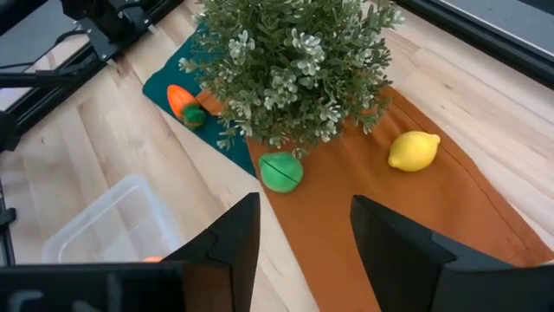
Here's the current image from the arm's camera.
Should the operator aim the camera further right or left to frame the orange cloth @ (389, 189) in the middle?
Answer:
right
If the image were rotated by four quarter turns, would the orange cloth @ (389, 189) sit on the right or left?
Answer:
right
